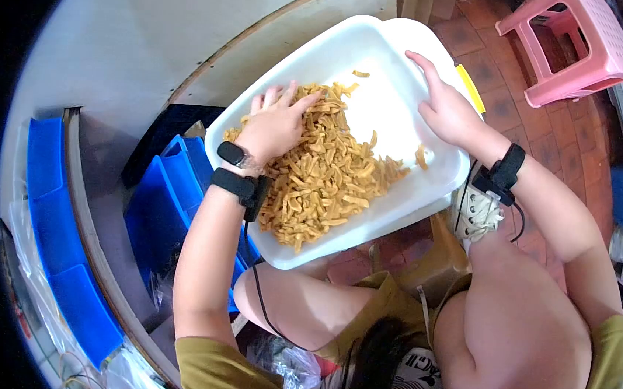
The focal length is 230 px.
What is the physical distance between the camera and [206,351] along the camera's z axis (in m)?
0.176

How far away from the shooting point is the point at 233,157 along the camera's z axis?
0.822 ft

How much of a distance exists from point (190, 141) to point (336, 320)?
0.538 meters

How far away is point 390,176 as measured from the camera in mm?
414

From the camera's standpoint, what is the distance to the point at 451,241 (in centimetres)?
47.0

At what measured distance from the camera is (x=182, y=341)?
178mm

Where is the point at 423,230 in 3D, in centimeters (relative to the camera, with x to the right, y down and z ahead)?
(37.6, 12.3, 69.0)

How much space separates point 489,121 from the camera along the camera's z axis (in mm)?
557

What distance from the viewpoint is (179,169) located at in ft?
1.628

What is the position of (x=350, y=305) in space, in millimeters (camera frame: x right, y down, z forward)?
(72, 223, 410)

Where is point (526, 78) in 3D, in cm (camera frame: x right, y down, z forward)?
(76.3, -45.3, 45.6)

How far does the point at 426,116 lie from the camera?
260 mm

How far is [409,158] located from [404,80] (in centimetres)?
15.6

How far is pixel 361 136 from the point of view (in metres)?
0.431
